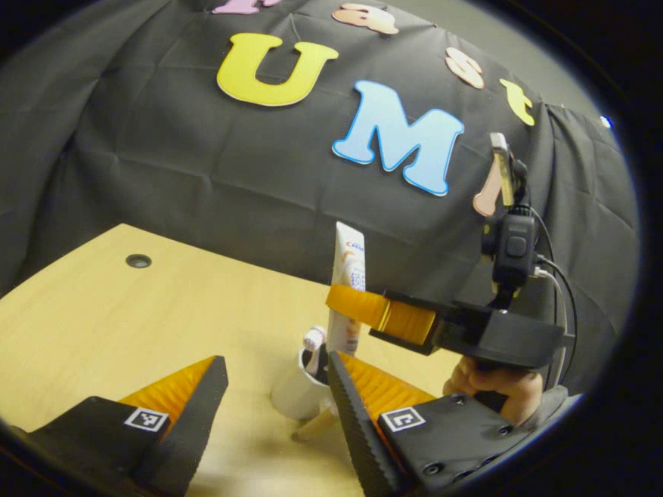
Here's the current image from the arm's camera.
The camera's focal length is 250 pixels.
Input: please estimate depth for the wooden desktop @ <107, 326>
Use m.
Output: Approximately 0.226 m.
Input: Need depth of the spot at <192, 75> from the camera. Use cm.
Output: Approximately 43.1 cm.
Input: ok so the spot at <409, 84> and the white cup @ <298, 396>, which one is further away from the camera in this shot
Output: The spot at <409, 84>.
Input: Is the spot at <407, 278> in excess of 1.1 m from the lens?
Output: Nope.
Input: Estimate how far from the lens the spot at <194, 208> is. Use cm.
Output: Approximately 59.2 cm.
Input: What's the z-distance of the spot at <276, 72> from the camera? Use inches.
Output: Approximately 19.3 in.
